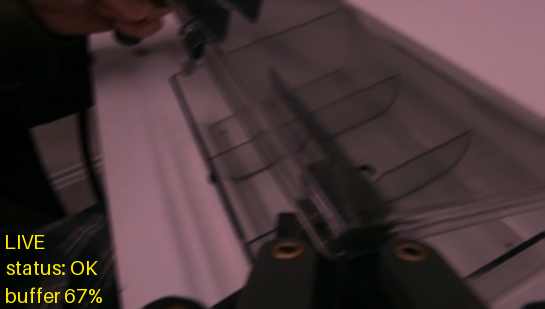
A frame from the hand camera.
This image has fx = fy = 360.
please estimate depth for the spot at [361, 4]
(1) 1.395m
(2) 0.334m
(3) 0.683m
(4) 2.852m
2
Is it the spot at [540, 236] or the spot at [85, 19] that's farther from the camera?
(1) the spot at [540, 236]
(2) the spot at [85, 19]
2
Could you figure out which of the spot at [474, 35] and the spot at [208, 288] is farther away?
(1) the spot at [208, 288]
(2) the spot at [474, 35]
2
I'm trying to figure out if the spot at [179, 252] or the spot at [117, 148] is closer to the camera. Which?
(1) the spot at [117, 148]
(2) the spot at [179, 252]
2
